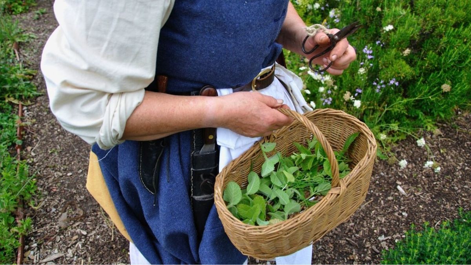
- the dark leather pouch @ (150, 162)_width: 4 cm
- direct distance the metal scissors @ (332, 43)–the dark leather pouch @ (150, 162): 44 cm
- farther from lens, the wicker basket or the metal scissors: the metal scissors
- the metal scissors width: 7 cm
